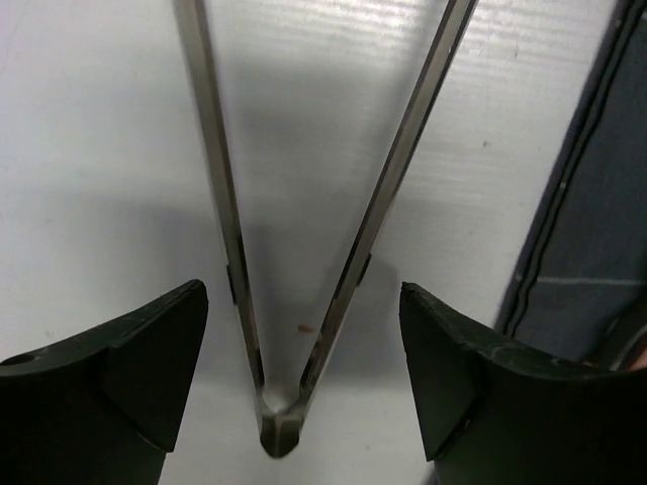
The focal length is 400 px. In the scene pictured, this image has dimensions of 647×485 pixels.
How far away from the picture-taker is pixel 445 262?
155mm

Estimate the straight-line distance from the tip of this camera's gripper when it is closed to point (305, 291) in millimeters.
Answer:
14

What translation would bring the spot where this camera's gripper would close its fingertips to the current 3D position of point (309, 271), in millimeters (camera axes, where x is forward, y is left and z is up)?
(9, -3, 7)

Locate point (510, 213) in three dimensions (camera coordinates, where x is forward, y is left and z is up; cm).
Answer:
(14.6, -7.2, 1.2)

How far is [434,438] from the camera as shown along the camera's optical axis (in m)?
0.10

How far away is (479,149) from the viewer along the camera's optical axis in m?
0.14

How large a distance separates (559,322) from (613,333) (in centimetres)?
2.2

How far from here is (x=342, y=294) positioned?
0.16 meters

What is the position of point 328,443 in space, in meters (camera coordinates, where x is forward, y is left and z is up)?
(0.200, -0.006, -0.099)

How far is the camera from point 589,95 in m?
0.13

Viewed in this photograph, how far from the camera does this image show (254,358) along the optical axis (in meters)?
0.18

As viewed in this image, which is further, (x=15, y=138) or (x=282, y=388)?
(x=282, y=388)

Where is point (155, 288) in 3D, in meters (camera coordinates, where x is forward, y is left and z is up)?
(0.165, 0.067, -0.018)

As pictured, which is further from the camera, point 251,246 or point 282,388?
point 282,388

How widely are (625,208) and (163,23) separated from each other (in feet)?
0.56

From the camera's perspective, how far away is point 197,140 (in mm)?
139

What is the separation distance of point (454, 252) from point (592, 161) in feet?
0.18

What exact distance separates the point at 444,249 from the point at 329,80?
0.247 ft

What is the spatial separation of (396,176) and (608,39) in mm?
75

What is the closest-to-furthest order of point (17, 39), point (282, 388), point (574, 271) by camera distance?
point (17, 39), point (574, 271), point (282, 388)

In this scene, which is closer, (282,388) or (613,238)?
(613,238)

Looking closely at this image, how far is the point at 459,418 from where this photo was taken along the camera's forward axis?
8.5cm

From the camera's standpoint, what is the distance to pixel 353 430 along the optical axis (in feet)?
0.64

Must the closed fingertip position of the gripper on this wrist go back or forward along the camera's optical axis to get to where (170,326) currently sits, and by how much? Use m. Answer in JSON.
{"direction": "back", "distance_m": 0.036}

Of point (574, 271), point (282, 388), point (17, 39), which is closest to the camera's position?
point (17, 39)

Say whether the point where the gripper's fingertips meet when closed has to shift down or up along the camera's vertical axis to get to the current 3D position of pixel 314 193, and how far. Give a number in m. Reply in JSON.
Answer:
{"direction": "up", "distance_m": 0.036}

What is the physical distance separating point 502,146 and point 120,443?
141 millimetres
